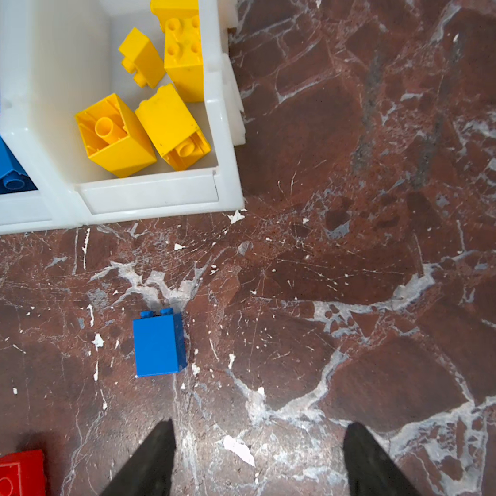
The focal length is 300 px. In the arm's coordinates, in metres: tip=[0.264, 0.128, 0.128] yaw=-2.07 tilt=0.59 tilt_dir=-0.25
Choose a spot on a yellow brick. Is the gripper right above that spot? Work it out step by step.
Yellow brick: pixel (114, 136)
Where the gripper would land: (287, 359)
Gap right in the image ≈ -0.112 m
Gap up in the image ≈ 0.142 m
Image right, in the arm's axes = (cos(yaw), sin(yaw)) = (cos(-2.07), sin(-2.07)) = (-0.479, -0.878)
Image up, in the arm's axes = (-sin(yaw), cos(yaw)) = (0.878, -0.479)
Move = gap right · image right + gap up · image up = -0.112 · (-0.479, -0.878) + 0.142 · (0.878, -0.479) = (0.178, 0.030) m
New position = tip + move = (0.264, 0.128) + (0.178, 0.030) = (0.442, 0.158) m
Length of the move = √(0.178² + 0.030²) = 0.181 m
Lined up (within 0.02 m)? 0.181 ≥ 0.02, so no
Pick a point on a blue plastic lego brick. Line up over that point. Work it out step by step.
Blue plastic lego brick: pixel (158, 332)
Where the gripper would land: (287, 359)
Gap right in the image ≈ -0.090 m
Gap up in the image ≈ 0.018 m
Image right, in the arm's axes = (cos(yaw), sin(yaw)) = (cos(-2.07), sin(-2.07)) = (-0.479, -0.878)
Image up, in the arm's axes = (-sin(yaw), cos(yaw)) = (0.878, -0.479)
Move = gap right · image right + gap up · image up = -0.090 · (-0.479, -0.878) + 0.018 · (0.878, -0.479) = (0.059, 0.070) m
New position = tip + move = (0.264, 0.128) + (0.059, 0.070) = (0.323, 0.198) m
Length of the move = √(0.059² + 0.070²) = 0.092 m
Already lined up (within 0.02 m)? 0.092 ≥ 0.02, so no
